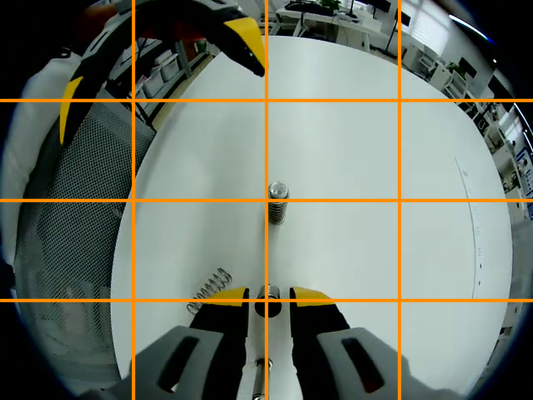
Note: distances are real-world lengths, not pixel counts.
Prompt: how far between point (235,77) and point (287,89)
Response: 11.0 cm

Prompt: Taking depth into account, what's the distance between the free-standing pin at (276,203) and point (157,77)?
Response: 200.7 cm

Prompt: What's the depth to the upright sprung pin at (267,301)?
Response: 9.1 cm

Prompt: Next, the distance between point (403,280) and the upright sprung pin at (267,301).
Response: 15.8 cm

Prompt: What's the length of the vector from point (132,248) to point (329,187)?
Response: 23.4 cm

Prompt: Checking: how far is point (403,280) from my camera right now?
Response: 13.8 cm

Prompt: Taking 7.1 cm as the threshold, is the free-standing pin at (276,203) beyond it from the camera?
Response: yes

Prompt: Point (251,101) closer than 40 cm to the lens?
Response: yes

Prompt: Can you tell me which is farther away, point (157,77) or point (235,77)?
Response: point (157,77)

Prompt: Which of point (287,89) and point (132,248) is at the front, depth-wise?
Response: point (132,248)

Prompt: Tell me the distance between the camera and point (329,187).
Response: 17.6 cm

